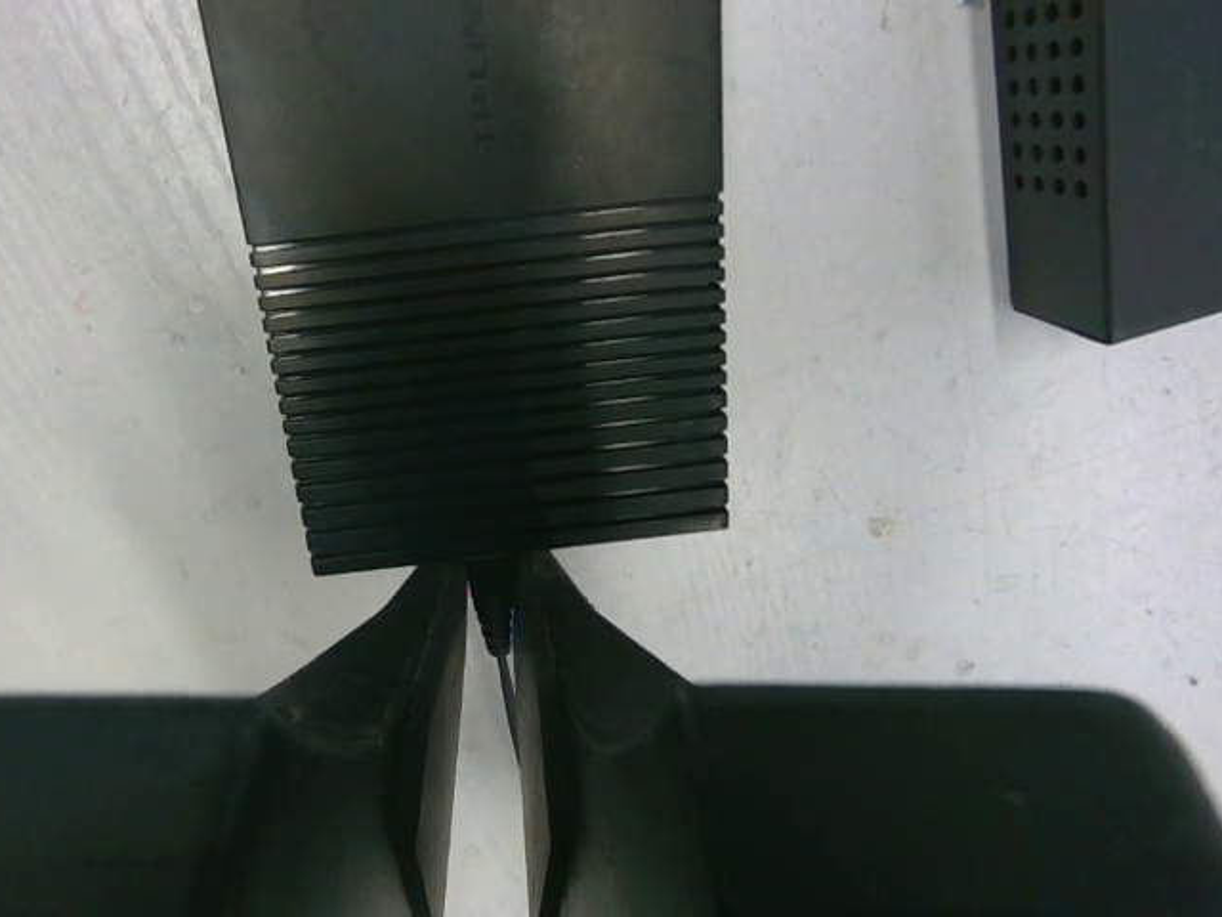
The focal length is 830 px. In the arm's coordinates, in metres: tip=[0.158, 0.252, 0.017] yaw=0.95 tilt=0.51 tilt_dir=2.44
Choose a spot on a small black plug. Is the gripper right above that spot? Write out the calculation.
Small black plug: pixel (489, 597)
Spot straight below the gripper: (485, 529)
Offset right in the picture ≈ 0.000 m
Offset up in the picture ≈ 0.001 m
Picture right, in the arm's axes = (cos(yaw), sin(yaw)) = (cos(0.95), sin(0.95)) = (0.582, 0.813)
Picture up, in the arm's axes = (-sin(yaw), cos(yaw)) = (-0.813, 0.582)
Move = offset right * picture right + offset up * picture up = 0.000 * (0.582, 0.813) + 0.001 * (-0.813, 0.582) = (-0.001, 0.001) m
New position = tip + move = (0.158, 0.252) + (-0.001, 0.001) = (0.157, 0.253) m
Length of the move = sqrt((-0.001)^2 + 0.001^2) = 0.001 m
Lined up (within 0.02 m)? 0.001 < 0.02, so yes
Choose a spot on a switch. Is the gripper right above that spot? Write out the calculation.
Switch: pixel (493, 381)
Spot straight below the gripper: (485, 529)
Offset right in the picture ≈ 0.001 m
Offset up in the picture ≈ 0.039 m
Picture right, in the arm's axes = (cos(yaw), sin(yaw)) = (cos(0.95), sin(0.95)) = (0.582, 0.813)
Picture up, in the arm's axes = (-sin(yaw), cos(yaw)) = (-0.813, 0.582)
Move = offset right * picture right + offset up * picture up = 0.001 * (0.582, 0.813) + 0.039 * (-0.813, 0.582) = (-0.031, 0.024) m
New position = tip + move = (0.158, 0.252) + (-0.031, 0.024) = (0.127, 0.276) m
Length of the move = sqrt((-0.031)^2 + 0.024^2) = 0.039 m
Lined up (within 0.02 m)? 0.039 >= 0.02, so no
